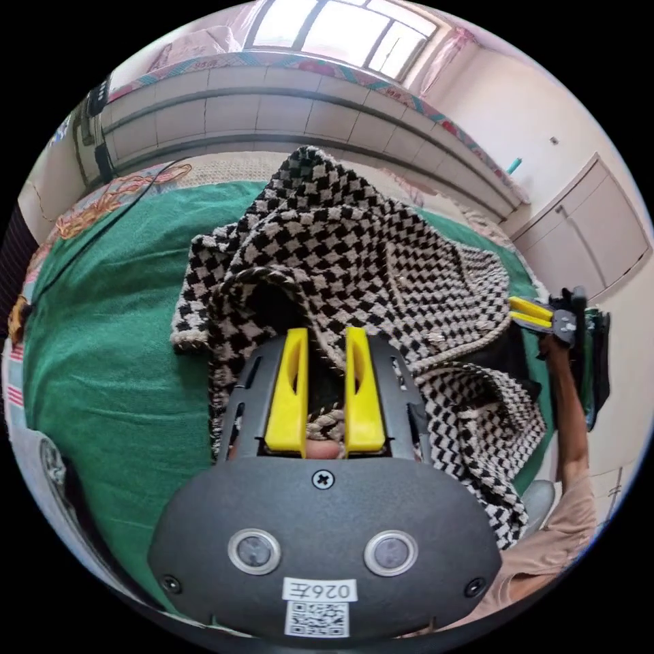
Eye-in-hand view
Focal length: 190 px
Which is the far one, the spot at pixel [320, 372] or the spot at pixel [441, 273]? The spot at pixel [441, 273], it's more distant.
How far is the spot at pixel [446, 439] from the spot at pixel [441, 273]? That's roughly 262 mm.
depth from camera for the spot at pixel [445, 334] Maybe 245 mm.
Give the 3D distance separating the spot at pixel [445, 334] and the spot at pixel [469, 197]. Somewhere around 1686 mm.
